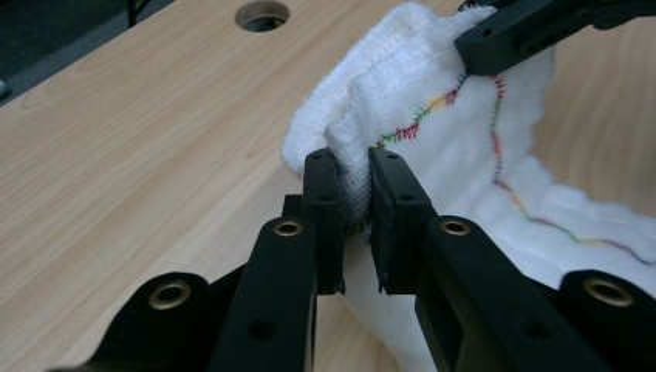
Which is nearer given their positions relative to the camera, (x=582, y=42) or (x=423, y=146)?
(x=423, y=146)

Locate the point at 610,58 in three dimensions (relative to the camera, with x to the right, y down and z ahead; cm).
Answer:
(22.9, -10.4, 27.1)

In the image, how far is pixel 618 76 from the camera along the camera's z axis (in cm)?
25.9

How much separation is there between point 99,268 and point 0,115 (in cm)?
16.0

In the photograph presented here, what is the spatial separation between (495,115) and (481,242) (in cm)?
11.3

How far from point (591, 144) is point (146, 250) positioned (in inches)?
11.41

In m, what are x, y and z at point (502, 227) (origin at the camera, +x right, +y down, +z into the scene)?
(0.093, 0.022, 0.179)

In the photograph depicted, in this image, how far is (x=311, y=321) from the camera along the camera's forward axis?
0.057m

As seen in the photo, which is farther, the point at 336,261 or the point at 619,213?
the point at 619,213

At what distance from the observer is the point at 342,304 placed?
173 mm

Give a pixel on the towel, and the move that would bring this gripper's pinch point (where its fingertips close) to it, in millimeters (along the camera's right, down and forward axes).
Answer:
(401, 99), offset (16, -33, 8)

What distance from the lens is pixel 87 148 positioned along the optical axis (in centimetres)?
22.7

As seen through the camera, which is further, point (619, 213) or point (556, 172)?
point (556, 172)

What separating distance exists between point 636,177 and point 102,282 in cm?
32.3

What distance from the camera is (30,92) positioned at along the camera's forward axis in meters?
0.255

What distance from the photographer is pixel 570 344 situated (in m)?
0.047

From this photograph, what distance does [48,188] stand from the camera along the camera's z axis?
21.1 centimetres

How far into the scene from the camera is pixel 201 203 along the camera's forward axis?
0.669ft
